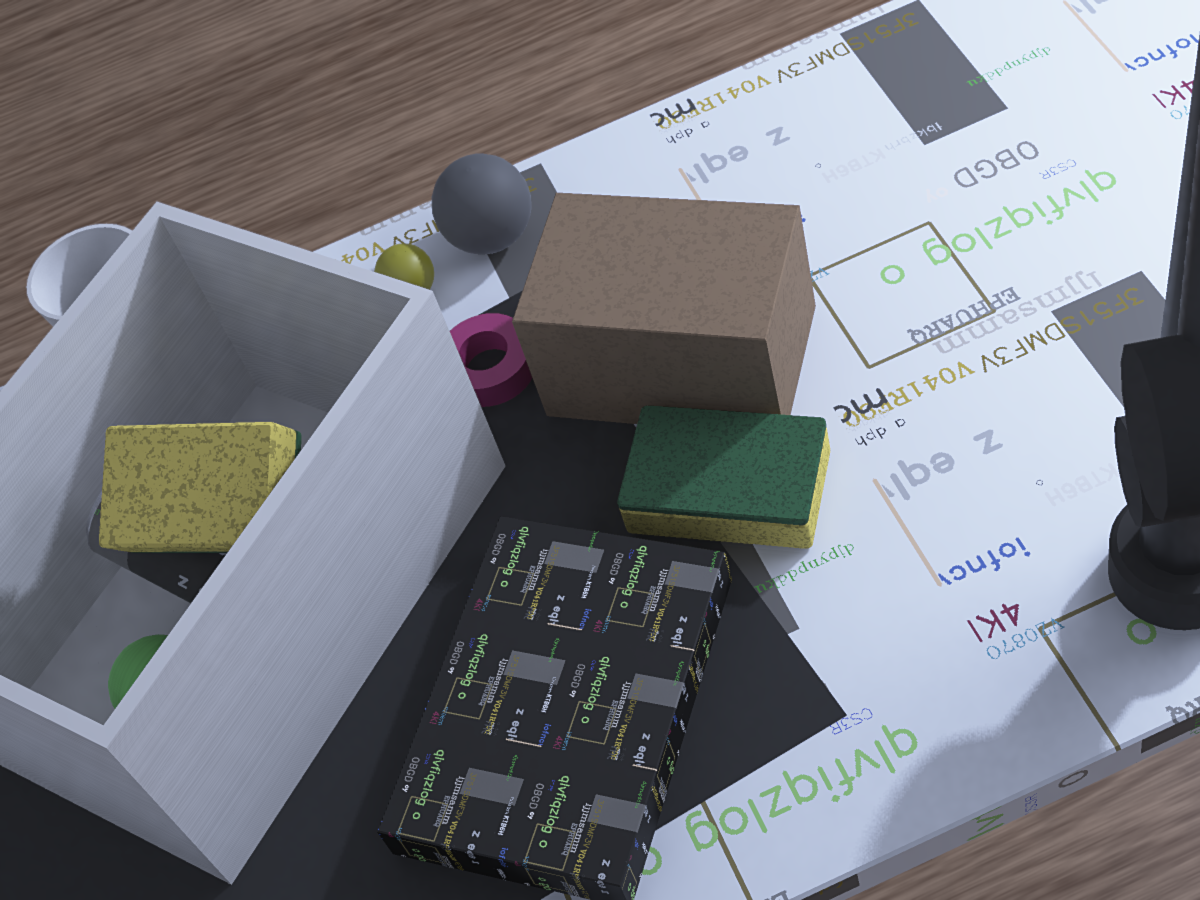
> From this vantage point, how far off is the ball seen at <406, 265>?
1.218 m, roughly.
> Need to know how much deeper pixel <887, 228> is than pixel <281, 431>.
About 0.193 m.
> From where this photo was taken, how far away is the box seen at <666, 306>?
Depth: 1.076 m.
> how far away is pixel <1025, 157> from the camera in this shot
It's about 1.216 m away.
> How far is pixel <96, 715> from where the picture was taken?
The camera is 1.103 m from pixel <96, 715>.
